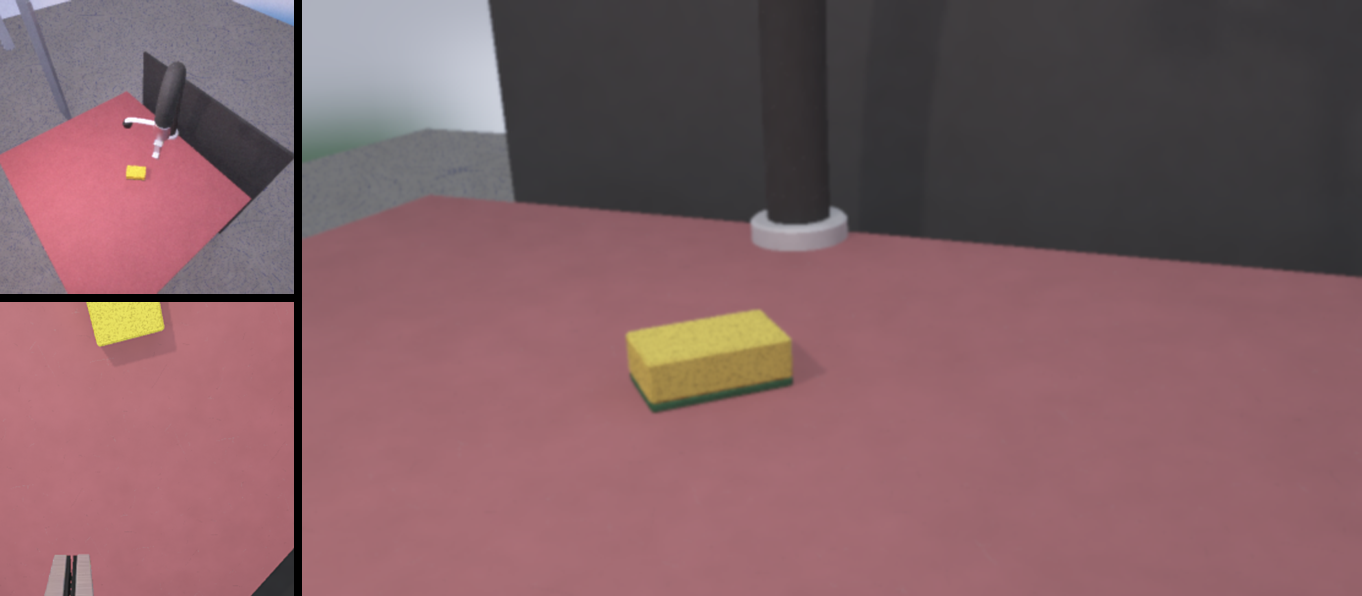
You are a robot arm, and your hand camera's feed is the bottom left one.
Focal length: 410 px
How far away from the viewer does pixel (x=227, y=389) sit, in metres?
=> Pixel (x=227, y=389) sits 0.445 metres from the camera.
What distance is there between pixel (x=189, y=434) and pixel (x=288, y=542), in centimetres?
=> The estimated distance from pixel (x=288, y=542) to pixel (x=189, y=434) is 19.9 centimetres.
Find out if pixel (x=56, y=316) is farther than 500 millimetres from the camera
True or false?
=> false
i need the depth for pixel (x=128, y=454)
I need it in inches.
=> From the lens, pixel (x=128, y=454) is about 17.9 inches away.
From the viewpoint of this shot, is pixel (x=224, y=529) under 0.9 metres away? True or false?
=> true
